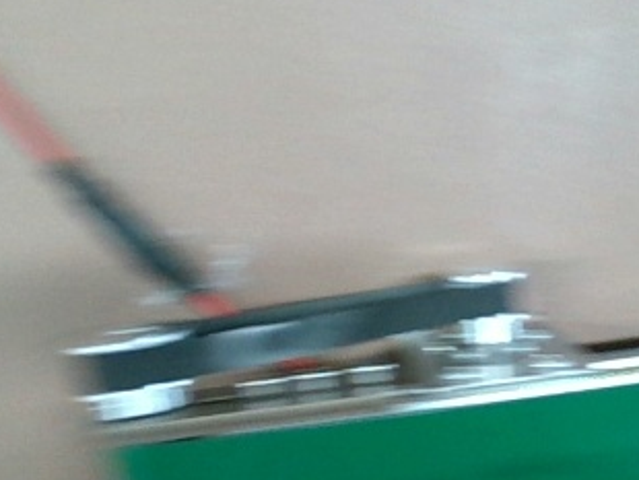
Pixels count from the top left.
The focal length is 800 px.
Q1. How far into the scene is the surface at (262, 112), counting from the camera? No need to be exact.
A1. Close to 26 centimeters.

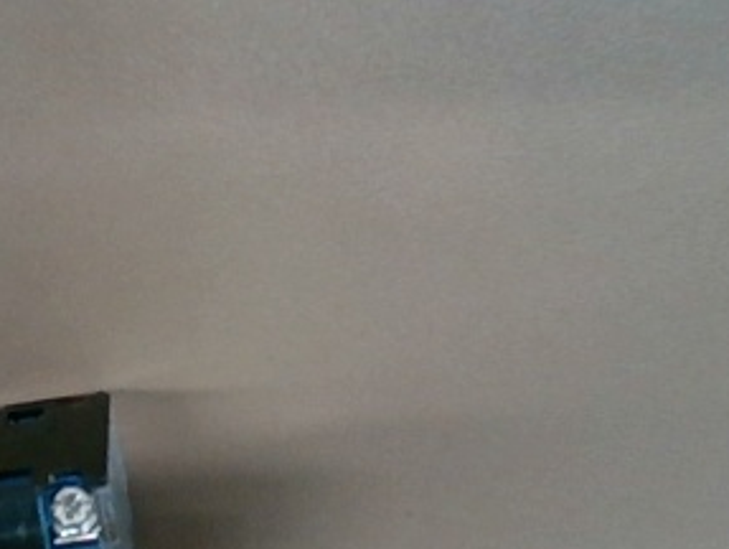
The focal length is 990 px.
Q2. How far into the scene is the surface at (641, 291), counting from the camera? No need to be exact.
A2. Close to 18 centimeters.

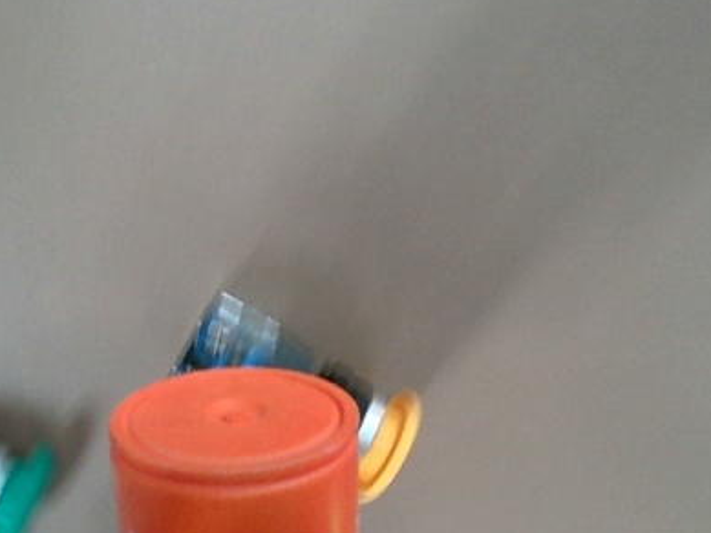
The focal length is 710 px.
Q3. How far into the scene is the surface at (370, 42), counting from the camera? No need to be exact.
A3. Close to 24 centimeters.

